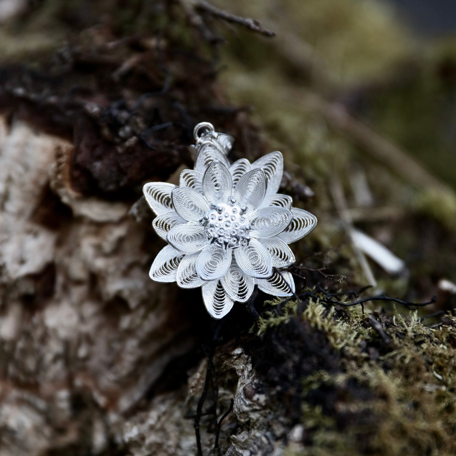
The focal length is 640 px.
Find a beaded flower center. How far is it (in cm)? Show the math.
Pixel: (226, 225)
Edges: (207, 211), (248, 242)
Span in pixels = sqrt((248 - 207)^2 + (242 - 211)^2) = 51 px
Actual span ≈ 1.1 cm
Depth = focal length * actual span / span in pixels = 640 * 1.1 / 51 = 13.8 cm
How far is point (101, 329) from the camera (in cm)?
16.3
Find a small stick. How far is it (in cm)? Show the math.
Pixel: (220, 423)
Edges: (214, 447), (232, 399)
Span in pixels = sqrt((232 - 214)^2 + (447 - 399)^2) = 51 px
Actual span ≈ 1.1 cm
Depth = focal length * actual span / span in pixels = 640 * 1.1 / 51 = 13.8 cm
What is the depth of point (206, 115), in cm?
16.8
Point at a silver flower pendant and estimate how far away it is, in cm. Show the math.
Pixel: (226, 225)
Edges: (204, 122), (242, 301)
Span in pixels = sqrt((242 - 204)^2 + (301 - 122)^2) = 183 px
Actual span ≈ 4.0 cm
Depth = focal length * actual span / span in pixels = 640 * 4.0 / 183 = 14.0 cm
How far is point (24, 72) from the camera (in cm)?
17.3
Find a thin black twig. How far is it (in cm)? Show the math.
Pixel: (333, 301)
Edges: (281, 301), (433, 303)
Span in pixels = sqrt((433 - 281)^2 + (303 - 301)^2) = 152 px
Actual span ≈ 3.2 cm
Depth = focal length * actual span / span in pixels = 640 * 3.2 / 152 = 13.5 cm
